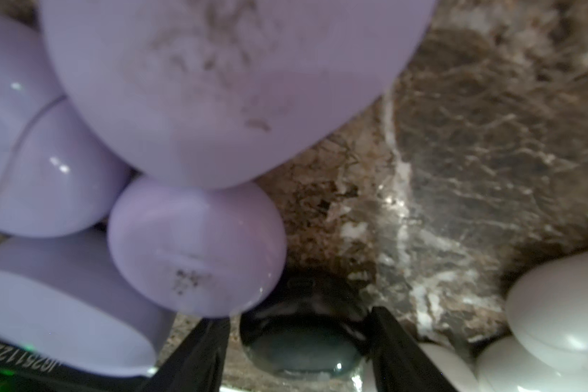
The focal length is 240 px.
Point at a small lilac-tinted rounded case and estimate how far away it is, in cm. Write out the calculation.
Pixel: (198, 244)
Edge pixels: (108, 242), (285, 253)
Size in the image = sqrt((285 - 108)**2 + (253 - 242)**2) = 177 px
Actual size ~ 4.6 cm
Depth = focal length * actual size / size in the image = 240 * 4.6 / 177 = 6.2 cm
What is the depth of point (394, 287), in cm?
9.4
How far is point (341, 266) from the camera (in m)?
0.089
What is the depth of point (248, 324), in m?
0.082
